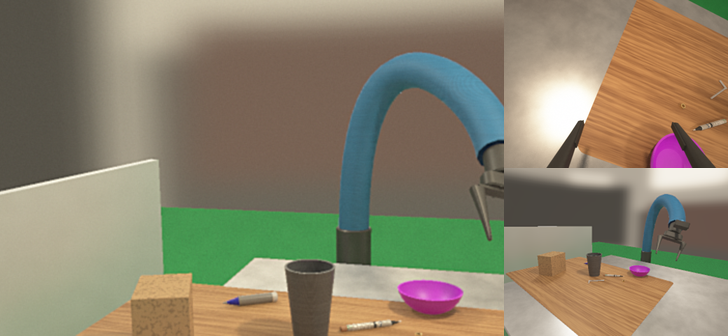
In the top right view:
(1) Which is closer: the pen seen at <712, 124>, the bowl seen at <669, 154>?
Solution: The bowl.
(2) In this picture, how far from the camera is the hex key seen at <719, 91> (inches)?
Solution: 12.8 in.
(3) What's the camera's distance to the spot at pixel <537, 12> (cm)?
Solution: 28.4 cm.
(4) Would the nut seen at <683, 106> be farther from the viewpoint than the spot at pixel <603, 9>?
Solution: Nope.
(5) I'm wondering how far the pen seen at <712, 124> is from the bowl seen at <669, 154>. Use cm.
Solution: 11.8 cm.
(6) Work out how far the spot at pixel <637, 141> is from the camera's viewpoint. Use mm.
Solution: 233 mm.
